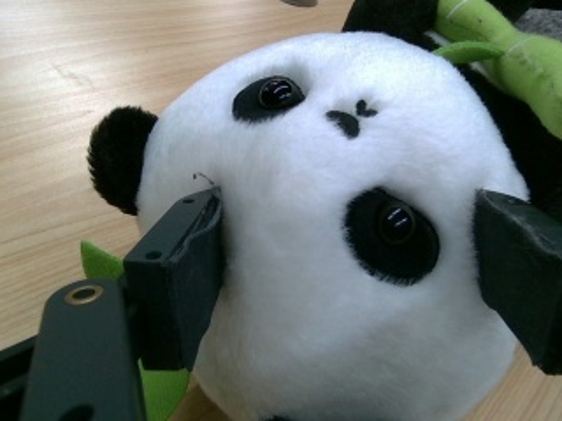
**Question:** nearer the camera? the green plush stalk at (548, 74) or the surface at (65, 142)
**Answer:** the green plush stalk at (548, 74)

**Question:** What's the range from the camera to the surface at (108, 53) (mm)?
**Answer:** 265 mm

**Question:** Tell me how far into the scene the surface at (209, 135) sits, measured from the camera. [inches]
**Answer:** 3.9 in

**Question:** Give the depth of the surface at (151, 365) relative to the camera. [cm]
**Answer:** 7.1 cm

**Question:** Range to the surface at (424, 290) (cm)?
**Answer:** 8.2 cm

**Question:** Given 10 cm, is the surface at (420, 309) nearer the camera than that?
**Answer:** yes

